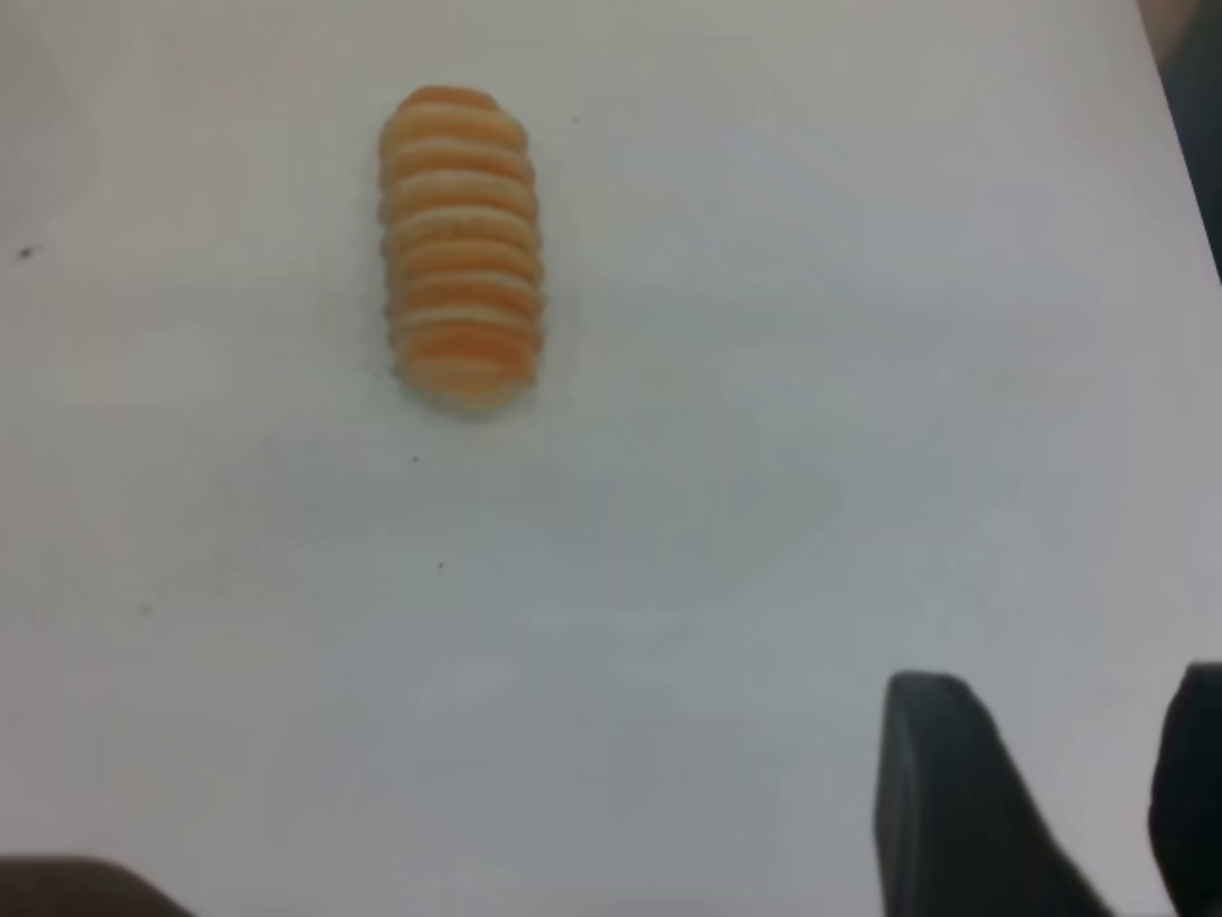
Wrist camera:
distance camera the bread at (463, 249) 44.7 cm
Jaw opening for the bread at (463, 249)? 6.3 cm
